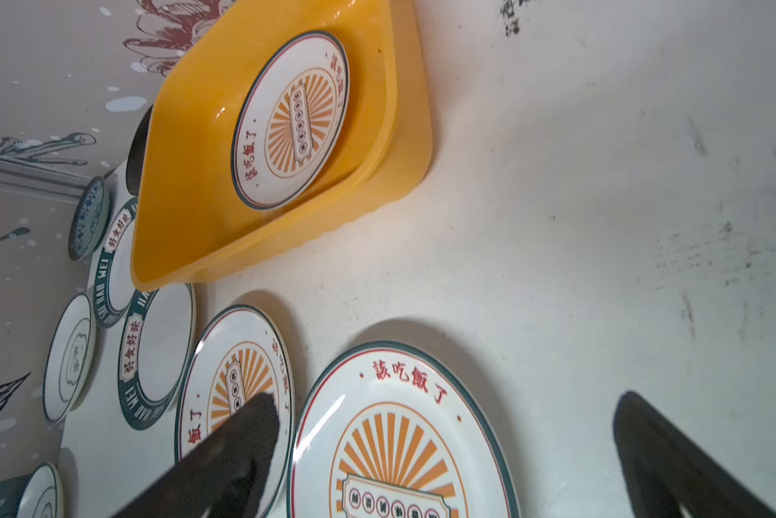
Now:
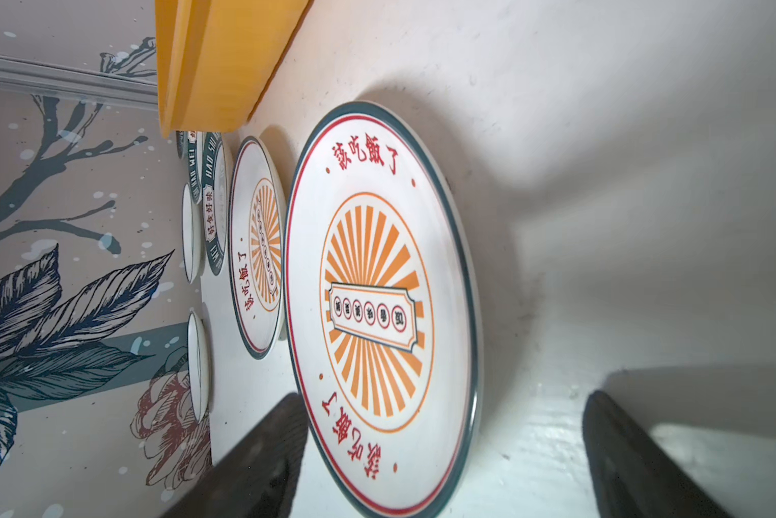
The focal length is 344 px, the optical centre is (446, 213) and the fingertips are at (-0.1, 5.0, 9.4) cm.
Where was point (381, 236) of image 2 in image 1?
[417, 446]
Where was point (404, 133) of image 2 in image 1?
[458, 386]
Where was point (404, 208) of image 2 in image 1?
[446, 432]
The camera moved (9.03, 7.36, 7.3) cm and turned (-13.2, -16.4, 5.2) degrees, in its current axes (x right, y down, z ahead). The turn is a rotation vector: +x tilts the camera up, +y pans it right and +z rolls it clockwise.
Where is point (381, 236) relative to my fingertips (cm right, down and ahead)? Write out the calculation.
In image 1: (417, 446)
Lens distortion: small
With the camera's turn undone = (417, 446) rotated by (13.2, 16.4, -5.2) degrees = (531, 345)
Disparity in x = 531 - 381 = 150 px
Pixels from centre = 531 - 446 = 85 px
Depth = (focal length · move right - pixels from centre · move ahead) / disparity = (344 · 9.03 - 85 · 7.3) / 150 = (3106.32 - 620.5) / 150 = 2485.82 / 150 = 16.6 cm
Right of the camera = (x - centre x) · depth / focal length = (381 - 446) · 16.6 / 344 = -3.1 cm
Down from the camera = (y - centre y) · depth / focal length = (236 - 213) · 16.6 / 344 = 1.1 cm
Offset = (right, down, depth) - fingertips = (-3.1, 1.1, 16.6) - (-0.1, 5.0, 9.4) = (-3.0, -3.9, 7.2) cm
Would closing now pinch that exact spot? no
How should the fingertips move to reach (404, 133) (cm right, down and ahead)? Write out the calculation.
In image 1: (458, 386)
Lens distortion: small
With the camera's turn undone = (458, 386) rotated by (13.2, 16.4, -5.2) degrees = (567, 296)
Disparity in x = 567 - 404 = 163 px
Pixels from centre = 567 - 446 = 121 px
Depth = (focal length · move right - pixels from centre · move ahead) / disparity = (344 · 9.03 - 121 · 7.3) / 163 = (3106.32 - 883.3) / 163 = 2223.02 / 163 = 13.6 cm
Right of the camera ≈ -1.7 cm
Down from the camera ≈ -3.0 cm
Offset = (right, down, depth) - fingertips = (-1.7, -3.0, 13.6) - (-0.1, 5.0, 9.4) = (-1.6, -8.0, 4.2) cm
Would closing now pinch that exact spot? no
